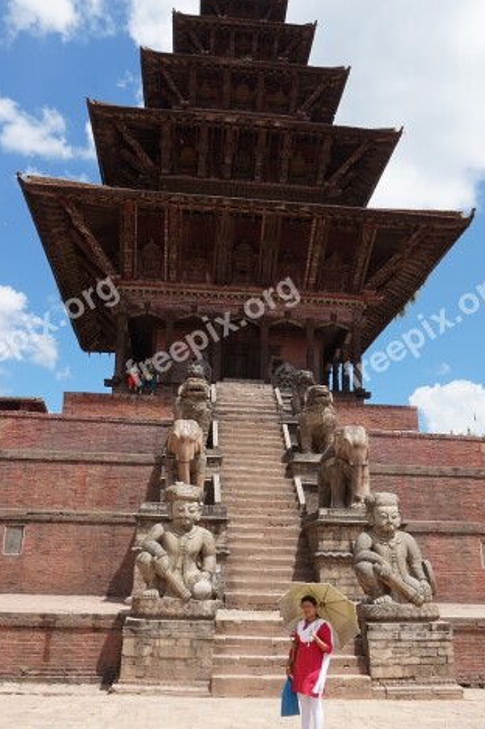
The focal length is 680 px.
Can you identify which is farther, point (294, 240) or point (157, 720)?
point (294, 240)

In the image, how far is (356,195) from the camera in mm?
25241

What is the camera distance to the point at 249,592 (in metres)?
9.43

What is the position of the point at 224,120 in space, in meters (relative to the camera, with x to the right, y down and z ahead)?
(-0.57, -7.84, 21.98)

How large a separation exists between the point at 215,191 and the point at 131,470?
12.8 m

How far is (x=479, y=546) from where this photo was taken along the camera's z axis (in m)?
11.8

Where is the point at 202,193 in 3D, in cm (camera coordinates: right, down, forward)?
(-132, -572, 2282)

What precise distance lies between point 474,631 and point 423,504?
14.9ft

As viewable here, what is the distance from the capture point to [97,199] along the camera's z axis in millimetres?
19802

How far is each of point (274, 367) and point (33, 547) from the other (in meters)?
12.3

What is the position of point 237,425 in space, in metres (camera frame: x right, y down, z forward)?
(-0.12, 1.35, 15.01)

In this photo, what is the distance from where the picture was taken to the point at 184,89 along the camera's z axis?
25.5 meters

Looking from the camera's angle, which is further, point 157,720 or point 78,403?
point 78,403

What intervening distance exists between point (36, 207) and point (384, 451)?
493 inches

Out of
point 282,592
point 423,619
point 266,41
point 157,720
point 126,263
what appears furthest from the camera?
point 266,41

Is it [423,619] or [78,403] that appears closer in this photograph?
[423,619]

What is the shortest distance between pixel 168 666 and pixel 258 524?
3.87 meters

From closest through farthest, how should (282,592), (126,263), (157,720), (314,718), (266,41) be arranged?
(314,718)
(157,720)
(282,592)
(126,263)
(266,41)

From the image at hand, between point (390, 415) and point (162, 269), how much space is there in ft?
28.3

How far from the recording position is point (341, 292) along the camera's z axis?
21.8 metres

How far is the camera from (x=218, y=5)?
2962cm

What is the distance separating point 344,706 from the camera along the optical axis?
702cm

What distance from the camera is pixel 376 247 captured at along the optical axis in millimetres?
22692
